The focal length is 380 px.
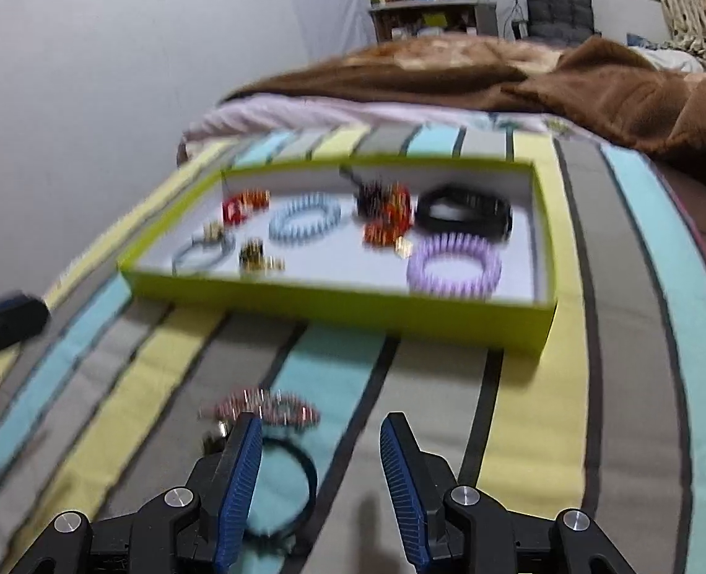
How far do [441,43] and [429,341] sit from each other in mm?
1414

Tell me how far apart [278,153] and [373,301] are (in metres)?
0.31

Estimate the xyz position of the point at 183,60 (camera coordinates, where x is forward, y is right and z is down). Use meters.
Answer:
(1.214, -0.641, -0.929)

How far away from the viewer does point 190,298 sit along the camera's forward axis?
0.750ft

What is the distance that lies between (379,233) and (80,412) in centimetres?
22.6

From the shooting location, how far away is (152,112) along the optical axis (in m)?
1.19

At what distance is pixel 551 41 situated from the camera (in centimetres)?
166.6

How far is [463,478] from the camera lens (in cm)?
13.0

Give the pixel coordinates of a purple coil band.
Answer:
(454,268)

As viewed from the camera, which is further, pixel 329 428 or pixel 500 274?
pixel 500 274

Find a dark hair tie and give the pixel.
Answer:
[286,493]

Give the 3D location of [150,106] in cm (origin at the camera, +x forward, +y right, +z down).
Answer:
(117.4, -73.5, -70.5)

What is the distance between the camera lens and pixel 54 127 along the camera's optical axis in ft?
2.92

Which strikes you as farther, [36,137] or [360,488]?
[36,137]

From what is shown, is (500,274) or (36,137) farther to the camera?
(36,137)

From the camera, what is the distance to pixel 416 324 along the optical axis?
0.585 ft

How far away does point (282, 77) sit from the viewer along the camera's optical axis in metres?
0.78

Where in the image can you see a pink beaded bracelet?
(267, 407)

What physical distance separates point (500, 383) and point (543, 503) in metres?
0.06

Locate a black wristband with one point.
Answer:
(467, 211)

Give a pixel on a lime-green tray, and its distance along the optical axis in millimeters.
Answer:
(334, 302), 187 millimeters

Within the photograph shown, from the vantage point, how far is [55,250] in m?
1.02
